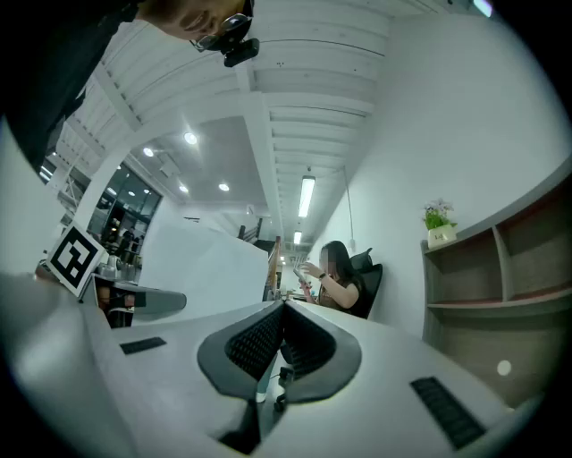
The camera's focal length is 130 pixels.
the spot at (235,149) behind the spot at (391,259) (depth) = 1275 mm.
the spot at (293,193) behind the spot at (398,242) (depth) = 2161 mm.
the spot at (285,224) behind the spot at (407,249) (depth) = 3716 mm.
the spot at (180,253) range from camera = 176 mm.
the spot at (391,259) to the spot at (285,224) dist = 3671 mm.
